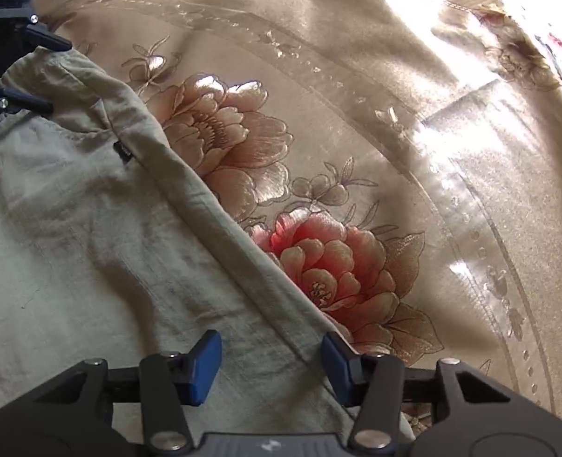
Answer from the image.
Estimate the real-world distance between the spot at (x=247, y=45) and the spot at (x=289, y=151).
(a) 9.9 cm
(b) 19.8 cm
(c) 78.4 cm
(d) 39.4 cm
a
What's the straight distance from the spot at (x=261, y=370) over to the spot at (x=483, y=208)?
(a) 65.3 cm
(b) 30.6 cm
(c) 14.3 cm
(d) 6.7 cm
c
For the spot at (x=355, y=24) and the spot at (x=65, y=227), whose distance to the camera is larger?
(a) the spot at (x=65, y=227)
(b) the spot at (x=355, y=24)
b
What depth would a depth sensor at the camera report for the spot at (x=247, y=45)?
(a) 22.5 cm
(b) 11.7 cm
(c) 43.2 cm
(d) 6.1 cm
a
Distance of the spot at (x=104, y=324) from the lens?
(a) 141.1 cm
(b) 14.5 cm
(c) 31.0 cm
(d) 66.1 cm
b
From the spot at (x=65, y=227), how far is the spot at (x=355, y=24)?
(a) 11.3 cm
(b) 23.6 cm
b
